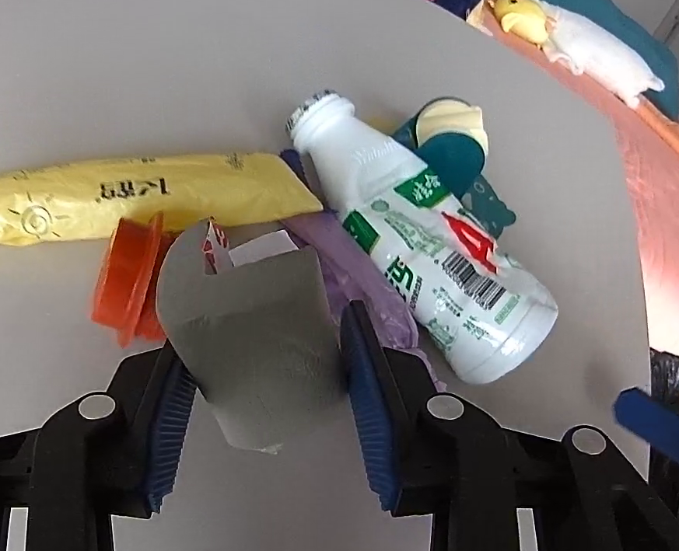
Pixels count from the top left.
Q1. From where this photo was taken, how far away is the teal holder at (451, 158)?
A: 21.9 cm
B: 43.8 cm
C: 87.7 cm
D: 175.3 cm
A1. A

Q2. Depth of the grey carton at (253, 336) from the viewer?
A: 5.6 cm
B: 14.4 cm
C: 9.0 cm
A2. C

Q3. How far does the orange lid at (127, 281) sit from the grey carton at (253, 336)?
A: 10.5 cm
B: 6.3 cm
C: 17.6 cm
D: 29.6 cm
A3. B

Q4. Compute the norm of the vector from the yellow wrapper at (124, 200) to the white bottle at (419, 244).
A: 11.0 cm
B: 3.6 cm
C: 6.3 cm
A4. A

